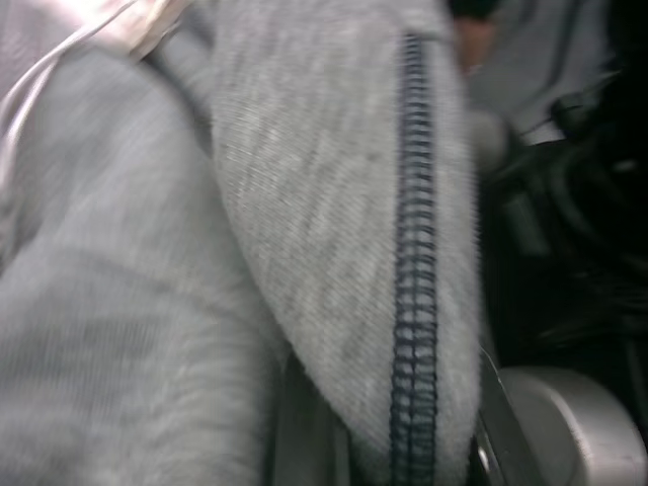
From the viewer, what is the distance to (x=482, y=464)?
60 mm

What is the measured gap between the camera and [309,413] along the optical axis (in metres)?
0.063

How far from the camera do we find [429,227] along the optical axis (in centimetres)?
6.3

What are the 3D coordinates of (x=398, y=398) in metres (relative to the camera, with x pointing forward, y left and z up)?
(0.058, -0.011, -0.022)

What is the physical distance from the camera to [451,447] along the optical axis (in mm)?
58

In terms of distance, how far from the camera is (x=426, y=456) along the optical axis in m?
0.057

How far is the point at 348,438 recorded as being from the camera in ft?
0.200

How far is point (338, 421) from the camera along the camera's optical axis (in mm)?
63

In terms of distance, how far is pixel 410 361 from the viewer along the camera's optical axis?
58 mm

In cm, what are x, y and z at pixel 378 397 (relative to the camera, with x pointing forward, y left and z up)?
(5.9, -0.8, -2.3)

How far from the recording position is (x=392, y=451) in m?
0.058

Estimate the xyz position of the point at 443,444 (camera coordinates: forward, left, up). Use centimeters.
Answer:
(5.8, -1.7, -2.9)
